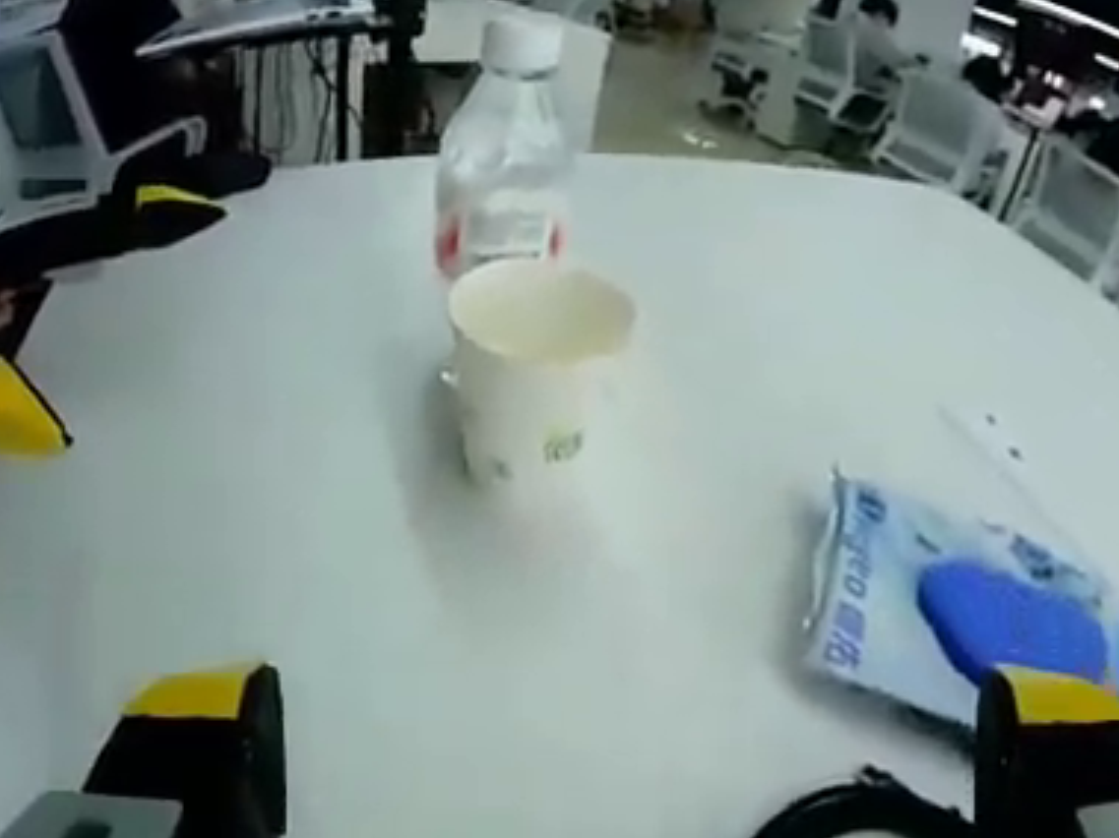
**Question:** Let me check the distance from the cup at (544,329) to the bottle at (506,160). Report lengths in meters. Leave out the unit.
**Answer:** 0.073

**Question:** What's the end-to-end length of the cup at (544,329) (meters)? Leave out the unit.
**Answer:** 0.090

